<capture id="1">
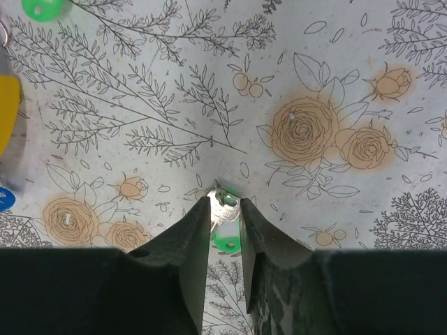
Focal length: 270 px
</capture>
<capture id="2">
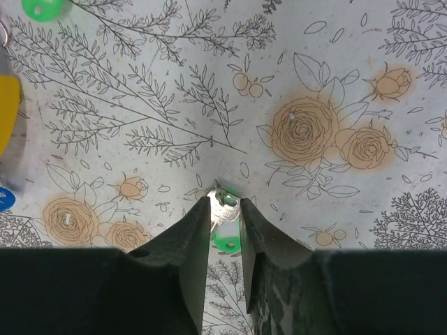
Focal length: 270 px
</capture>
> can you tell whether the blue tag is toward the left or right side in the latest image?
left
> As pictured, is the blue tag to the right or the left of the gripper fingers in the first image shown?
left
